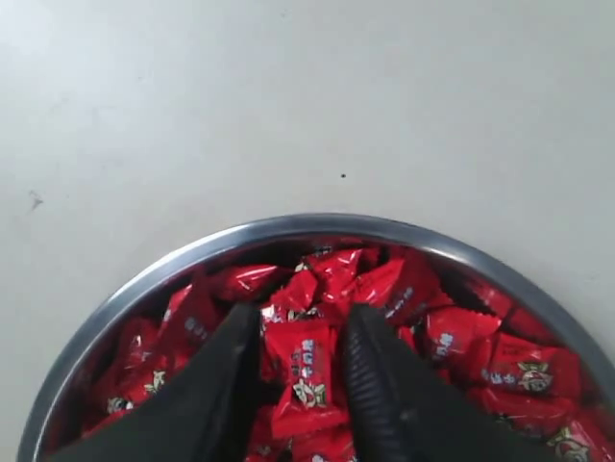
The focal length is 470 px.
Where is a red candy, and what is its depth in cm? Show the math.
Position in the image: (503, 361)
Edges: (519, 392), (529, 342)
Size in the image = sqrt((529 - 519)^2 + (392 - 342)^2) = 51 px
True size ≈ 2.0 cm
Depth = focal length * true size / size in the image = 470 * 2.0 / 51 = 18.4 cm
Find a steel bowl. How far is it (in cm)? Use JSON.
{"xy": [52, 423], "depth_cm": 17.8}
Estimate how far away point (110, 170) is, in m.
0.214
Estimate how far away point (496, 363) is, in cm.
18.0
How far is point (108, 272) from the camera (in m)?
0.215
